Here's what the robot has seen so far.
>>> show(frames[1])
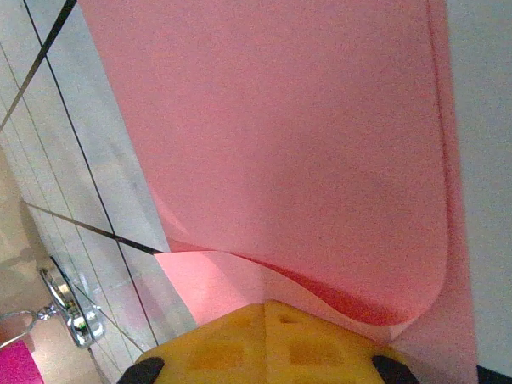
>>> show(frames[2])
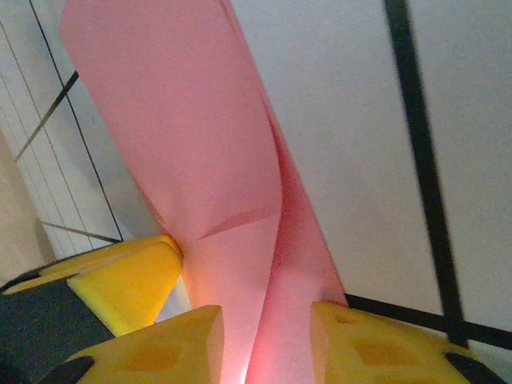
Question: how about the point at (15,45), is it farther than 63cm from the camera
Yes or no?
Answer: no

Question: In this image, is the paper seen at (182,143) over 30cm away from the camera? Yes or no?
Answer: no

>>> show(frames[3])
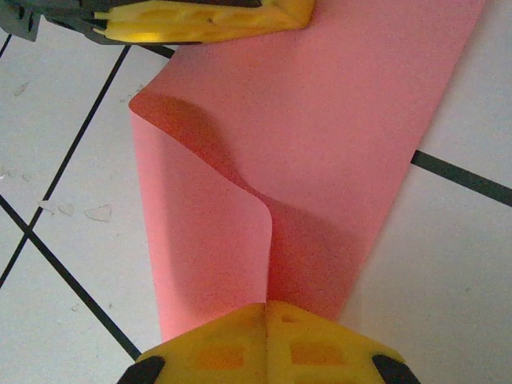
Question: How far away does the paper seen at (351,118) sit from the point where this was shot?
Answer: 9.6cm

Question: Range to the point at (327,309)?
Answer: 9.1cm

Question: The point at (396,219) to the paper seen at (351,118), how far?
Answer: 3.1cm

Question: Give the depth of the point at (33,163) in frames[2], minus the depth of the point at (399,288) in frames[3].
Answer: 30.5cm

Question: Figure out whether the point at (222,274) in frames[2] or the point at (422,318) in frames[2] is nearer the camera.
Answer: the point at (422,318) in frames[2]

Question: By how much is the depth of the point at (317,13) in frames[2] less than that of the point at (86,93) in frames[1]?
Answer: 7.5cm

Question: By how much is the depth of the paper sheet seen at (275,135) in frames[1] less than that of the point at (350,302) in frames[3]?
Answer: 2.1cm

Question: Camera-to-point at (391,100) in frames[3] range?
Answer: 9.3cm

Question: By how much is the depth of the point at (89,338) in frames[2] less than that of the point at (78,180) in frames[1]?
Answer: 9.0cm

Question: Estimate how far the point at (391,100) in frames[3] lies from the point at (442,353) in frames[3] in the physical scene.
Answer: 6.6cm

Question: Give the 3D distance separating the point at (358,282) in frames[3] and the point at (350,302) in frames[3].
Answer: 0.6cm

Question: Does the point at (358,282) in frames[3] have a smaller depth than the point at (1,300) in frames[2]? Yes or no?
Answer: yes

